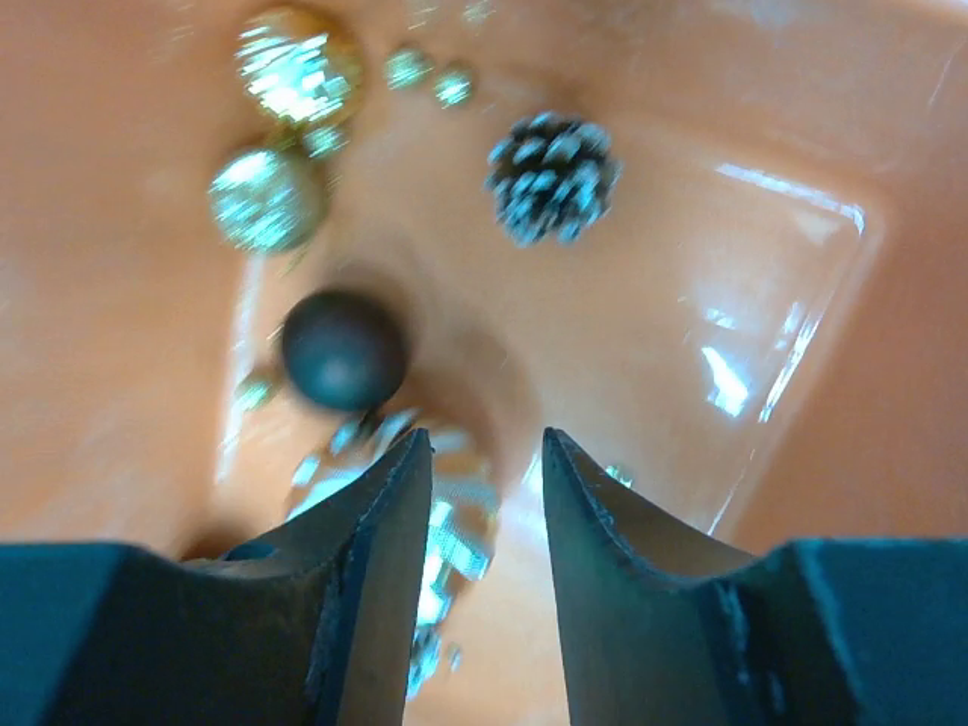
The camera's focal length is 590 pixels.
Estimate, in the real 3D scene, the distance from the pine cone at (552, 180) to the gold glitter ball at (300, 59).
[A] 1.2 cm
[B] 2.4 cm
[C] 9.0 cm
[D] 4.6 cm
[C] 9.0 cm
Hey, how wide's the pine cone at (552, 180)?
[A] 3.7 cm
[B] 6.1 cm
[A] 3.7 cm
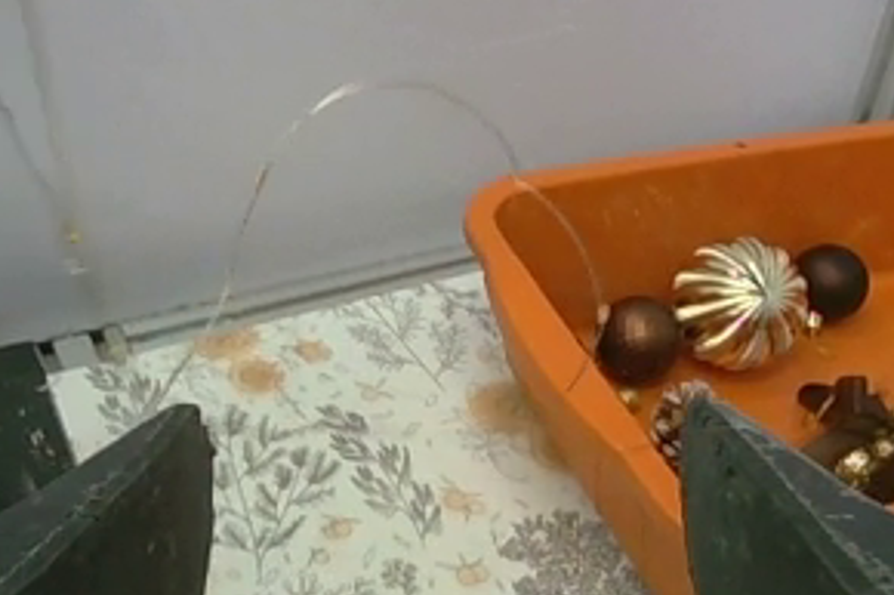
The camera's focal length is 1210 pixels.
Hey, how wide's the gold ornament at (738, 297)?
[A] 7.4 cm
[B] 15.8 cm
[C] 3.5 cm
[A] 7.4 cm
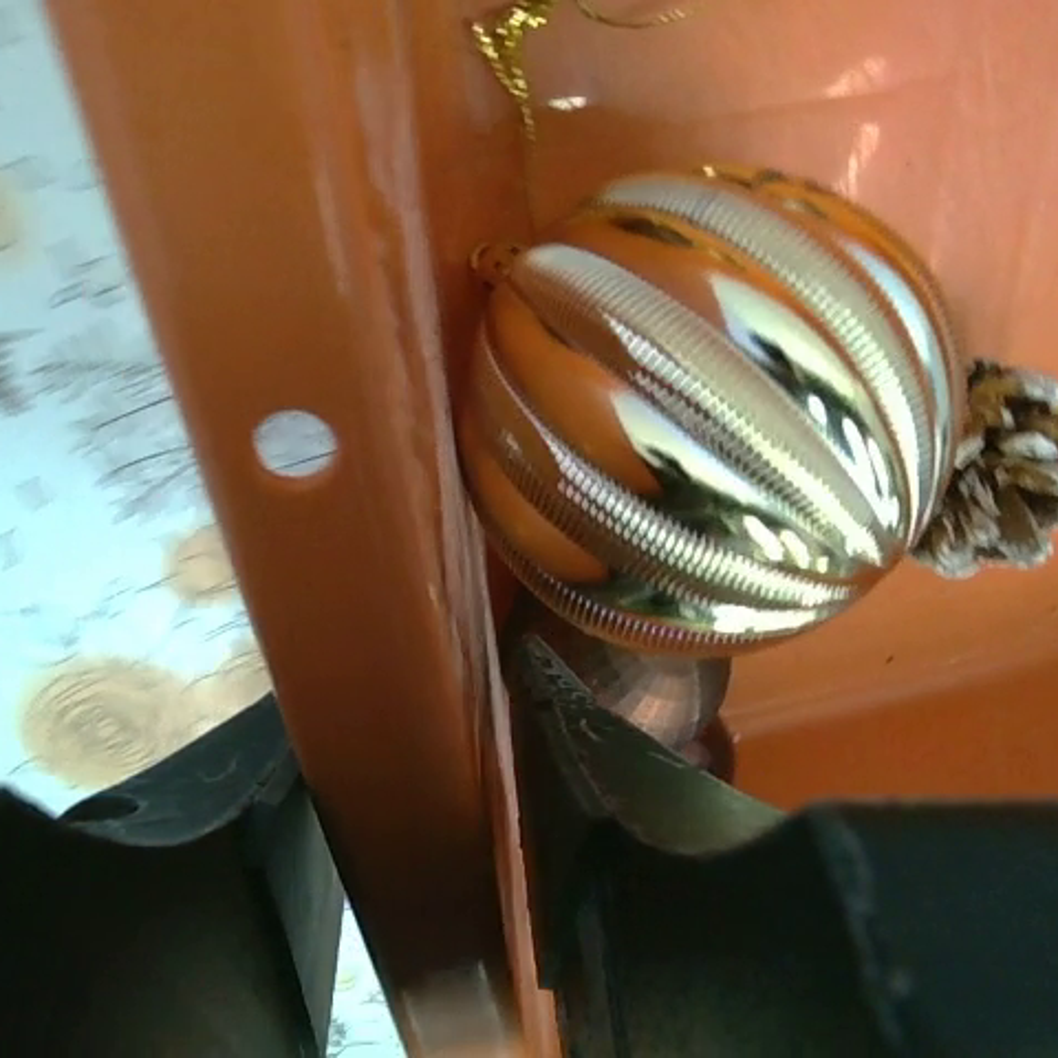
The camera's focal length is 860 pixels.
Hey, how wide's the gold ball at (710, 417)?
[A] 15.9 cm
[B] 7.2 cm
[B] 7.2 cm
